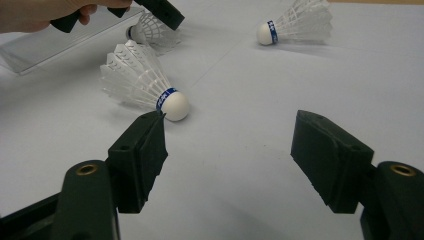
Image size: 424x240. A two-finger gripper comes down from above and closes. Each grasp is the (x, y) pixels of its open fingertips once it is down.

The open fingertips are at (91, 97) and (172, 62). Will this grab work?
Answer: Yes

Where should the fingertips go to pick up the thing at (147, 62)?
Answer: [[118, 105], [169, 55]]

